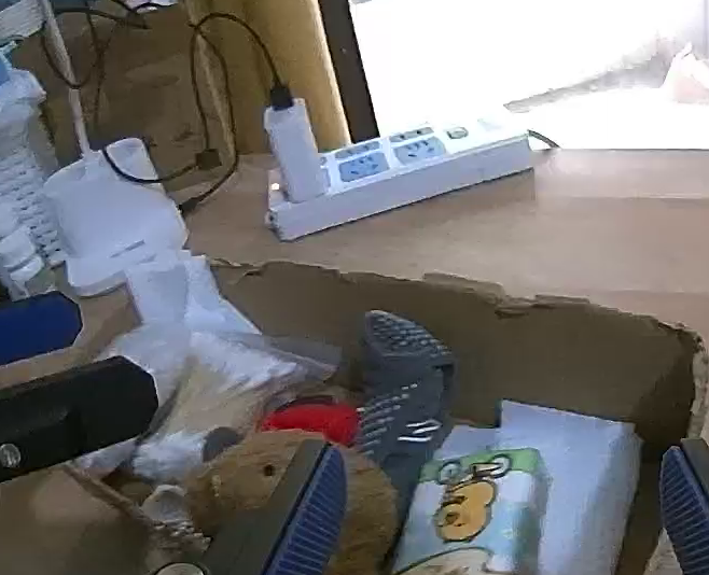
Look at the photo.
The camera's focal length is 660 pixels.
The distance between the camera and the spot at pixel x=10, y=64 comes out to 0.488 m.
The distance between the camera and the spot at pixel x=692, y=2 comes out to 2.109 m.
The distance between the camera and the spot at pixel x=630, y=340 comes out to 0.216 m.
